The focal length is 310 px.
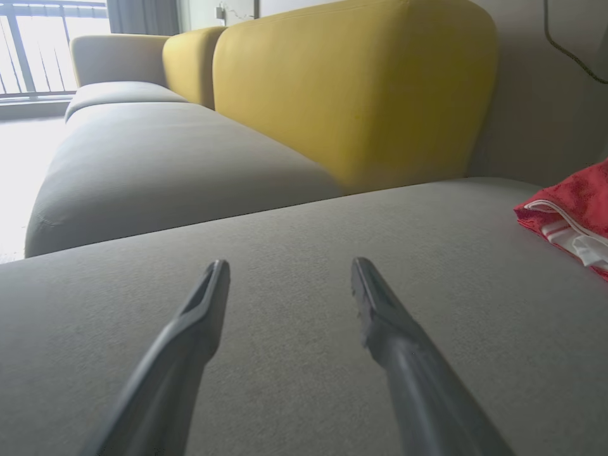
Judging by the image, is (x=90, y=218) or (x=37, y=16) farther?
(x=37, y=16)

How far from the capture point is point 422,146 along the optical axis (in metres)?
0.652

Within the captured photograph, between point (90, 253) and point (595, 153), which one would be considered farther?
point (595, 153)

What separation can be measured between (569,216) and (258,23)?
40.41 inches

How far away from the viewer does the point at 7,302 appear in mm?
225

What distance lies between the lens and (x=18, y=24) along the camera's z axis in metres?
2.240

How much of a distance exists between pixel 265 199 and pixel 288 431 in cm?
44.6

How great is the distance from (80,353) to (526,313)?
316mm

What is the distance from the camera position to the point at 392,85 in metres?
0.574

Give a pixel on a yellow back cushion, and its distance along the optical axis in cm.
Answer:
(351,88), 62.9 cm

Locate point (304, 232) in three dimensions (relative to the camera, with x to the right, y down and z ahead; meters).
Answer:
(0.000, 0.005, 0.330)

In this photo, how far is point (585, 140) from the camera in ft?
1.884

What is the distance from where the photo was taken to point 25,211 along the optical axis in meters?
1.090

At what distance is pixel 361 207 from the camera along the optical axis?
0.393 metres

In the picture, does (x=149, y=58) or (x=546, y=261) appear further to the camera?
(x=149, y=58)

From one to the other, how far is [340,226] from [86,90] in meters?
1.867

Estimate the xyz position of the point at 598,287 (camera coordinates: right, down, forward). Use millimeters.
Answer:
(262, 53, 278)

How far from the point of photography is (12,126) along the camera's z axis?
2093mm
